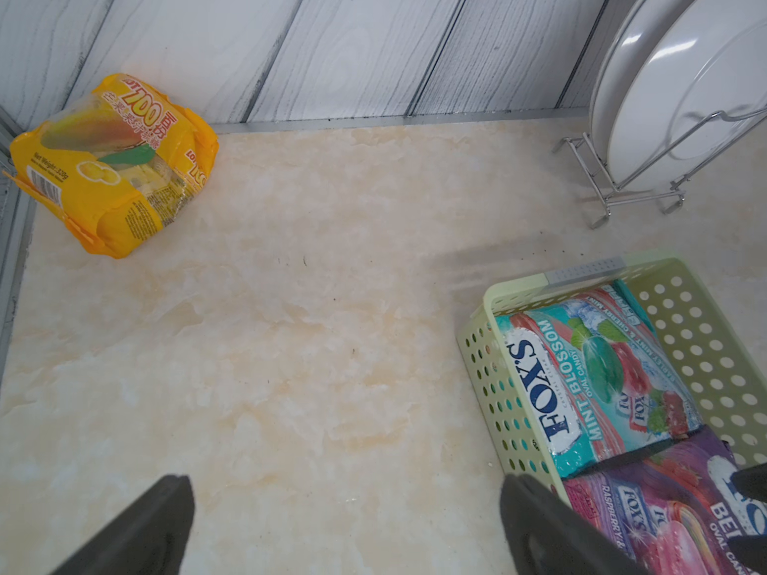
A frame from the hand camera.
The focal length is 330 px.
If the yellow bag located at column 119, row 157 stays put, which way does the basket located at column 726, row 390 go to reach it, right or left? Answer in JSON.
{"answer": "left"}
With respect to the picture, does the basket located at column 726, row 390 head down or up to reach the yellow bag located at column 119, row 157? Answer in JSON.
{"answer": "up"}
